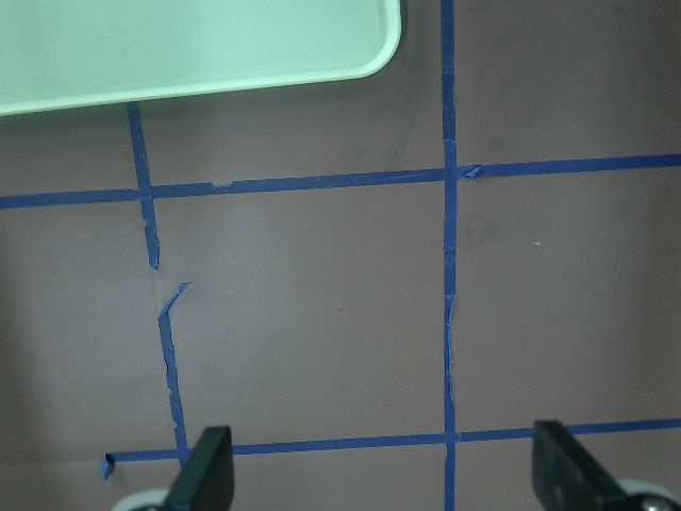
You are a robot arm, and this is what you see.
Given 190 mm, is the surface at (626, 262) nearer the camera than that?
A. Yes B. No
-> B
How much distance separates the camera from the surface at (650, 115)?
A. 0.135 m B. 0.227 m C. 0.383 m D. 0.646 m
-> C
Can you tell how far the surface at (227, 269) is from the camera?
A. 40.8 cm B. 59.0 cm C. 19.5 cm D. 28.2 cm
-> A
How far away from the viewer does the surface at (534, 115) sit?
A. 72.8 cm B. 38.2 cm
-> B
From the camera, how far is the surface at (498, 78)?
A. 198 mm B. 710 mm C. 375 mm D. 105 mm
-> C
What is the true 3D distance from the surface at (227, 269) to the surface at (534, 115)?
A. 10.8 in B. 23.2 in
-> A
